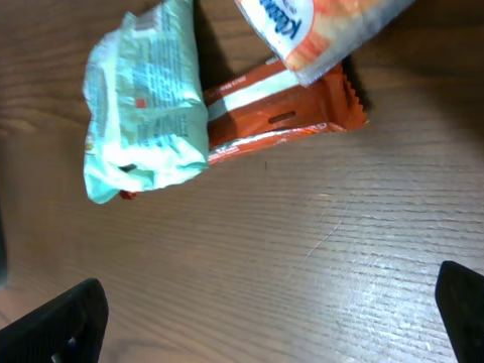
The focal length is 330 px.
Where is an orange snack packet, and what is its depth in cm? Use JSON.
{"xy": [268, 111], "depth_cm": 16.2}
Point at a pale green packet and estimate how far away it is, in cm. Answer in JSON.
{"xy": [147, 140], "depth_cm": 15.9}
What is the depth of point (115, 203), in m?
0.270
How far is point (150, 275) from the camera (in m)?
0.260
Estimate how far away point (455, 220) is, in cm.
14.5
